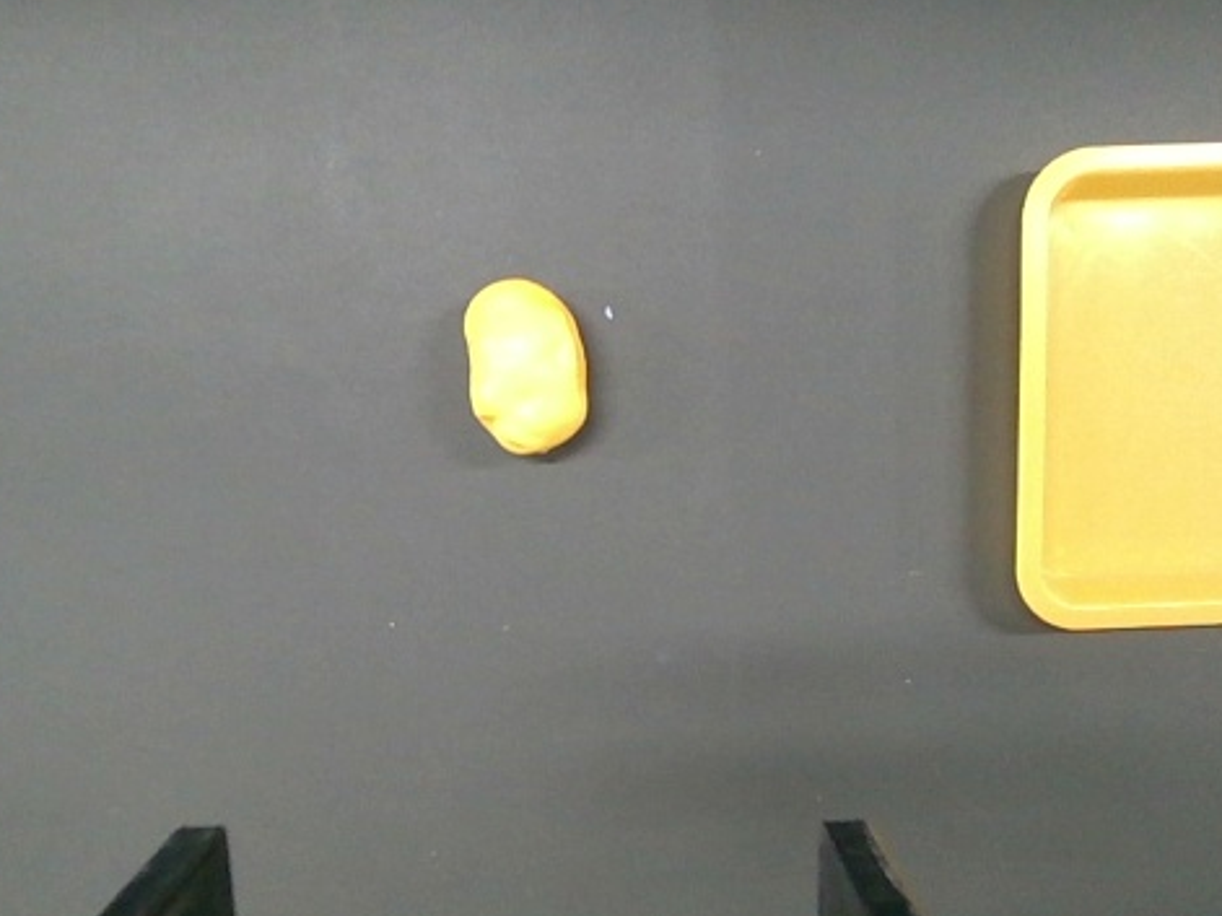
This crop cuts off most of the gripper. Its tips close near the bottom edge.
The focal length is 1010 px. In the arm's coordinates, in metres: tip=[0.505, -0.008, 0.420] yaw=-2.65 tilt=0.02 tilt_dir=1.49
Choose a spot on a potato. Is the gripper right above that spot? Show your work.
Potato: at (525, 367)
Going straight down, the gripper lands at: (582, 540)
Error right in the image ≈ -0.027 m
Error up in the image ≈ 0.100 m
Image right, in the arm's axes = (cos(yaw), sin(yaw)) = (cos(-2.65), sin(-2.65)) = (-0.882, -0.472)
Image up, in the arm's axes = (-sin(yaw), cos(yaw)) = (0.472, -0.882)
Move = error right · image right + error up · image up = -0.027 · (-0.882, -0.472) + 0.100 · (0.472, -0.882) = (0.071, -0.075) m
Target = tip + move = (0.505, -0.008) + (0.071, -0.075) = (0.576, -0.083) m
Distance to move = √(0.071² + (-0.075)²) = 0.103 m
Lined up (within 0.02 m)? 0.103 ≥ 0.02, so no
